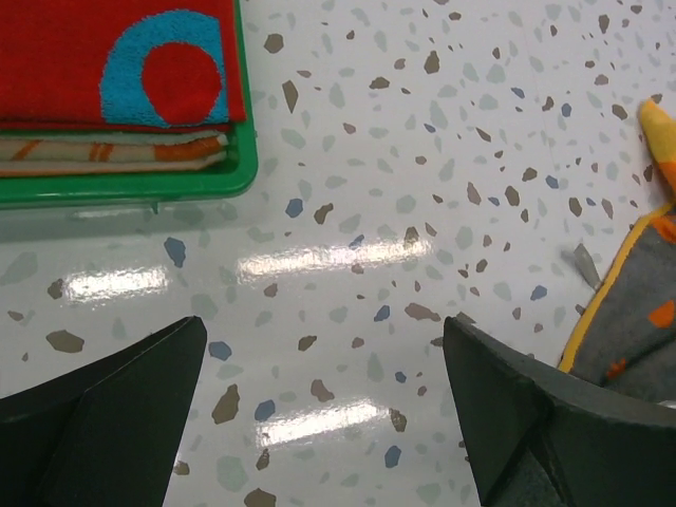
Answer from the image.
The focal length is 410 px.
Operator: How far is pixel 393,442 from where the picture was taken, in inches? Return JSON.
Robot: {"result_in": 11.9}
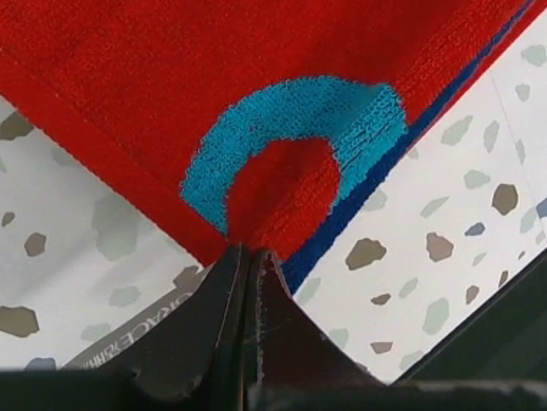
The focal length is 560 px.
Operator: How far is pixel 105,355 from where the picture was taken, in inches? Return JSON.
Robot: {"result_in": 8.2}
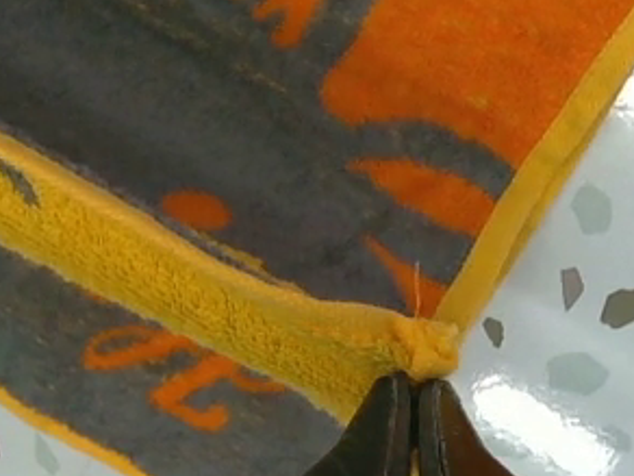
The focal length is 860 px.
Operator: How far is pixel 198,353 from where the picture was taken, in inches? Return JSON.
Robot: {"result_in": 11.3}
